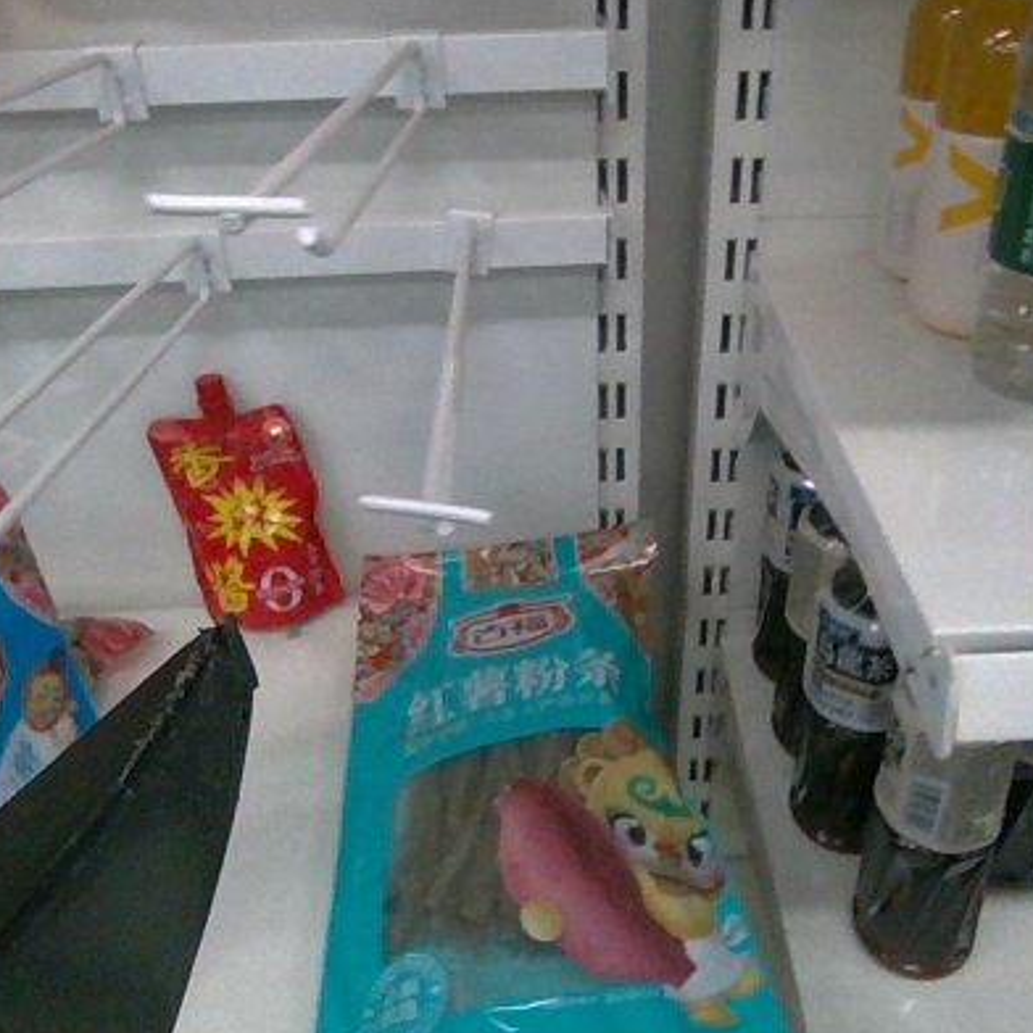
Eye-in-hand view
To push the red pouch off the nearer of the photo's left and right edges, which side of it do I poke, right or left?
right
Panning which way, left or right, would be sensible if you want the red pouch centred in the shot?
left
